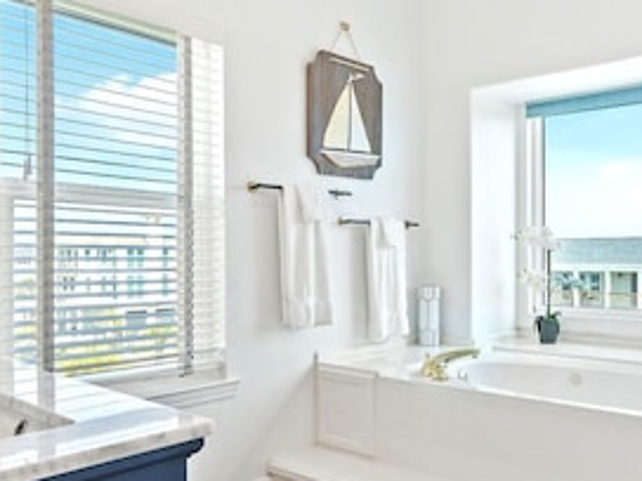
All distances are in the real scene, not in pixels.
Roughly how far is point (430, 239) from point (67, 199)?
78.1 inches

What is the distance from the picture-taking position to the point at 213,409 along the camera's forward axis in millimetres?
2718

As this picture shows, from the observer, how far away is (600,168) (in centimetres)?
347

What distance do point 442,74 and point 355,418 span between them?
74.8 inches

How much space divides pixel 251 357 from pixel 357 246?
0.81m

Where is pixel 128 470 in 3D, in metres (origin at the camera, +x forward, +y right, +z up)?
(0.88, -0.25, -0.30)

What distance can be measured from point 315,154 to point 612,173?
1.59m

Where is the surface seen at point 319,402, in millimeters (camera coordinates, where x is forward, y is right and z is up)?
(3103, 3, -753)

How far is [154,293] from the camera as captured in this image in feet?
8.52

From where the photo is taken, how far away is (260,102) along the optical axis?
9.53ft

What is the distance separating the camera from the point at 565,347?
3.32 metres

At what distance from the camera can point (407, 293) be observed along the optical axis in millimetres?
3631

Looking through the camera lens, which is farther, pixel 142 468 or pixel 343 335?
pixel 343 335

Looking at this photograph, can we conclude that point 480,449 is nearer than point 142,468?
No

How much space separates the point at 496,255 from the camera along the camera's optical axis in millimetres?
3676

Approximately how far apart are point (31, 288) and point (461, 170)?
2.19 metres

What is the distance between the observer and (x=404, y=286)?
3.44 meters

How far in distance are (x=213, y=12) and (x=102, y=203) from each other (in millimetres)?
904

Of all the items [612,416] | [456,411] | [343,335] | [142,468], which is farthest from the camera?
[343,335]

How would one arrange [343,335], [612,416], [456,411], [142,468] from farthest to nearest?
[343,335], [456,411], [612,416], [142,468]

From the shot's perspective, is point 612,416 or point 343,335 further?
point 343,335

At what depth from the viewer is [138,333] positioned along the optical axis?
254 cm

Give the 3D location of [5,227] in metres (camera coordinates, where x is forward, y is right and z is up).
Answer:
(2.21, -0.99, 0.04)
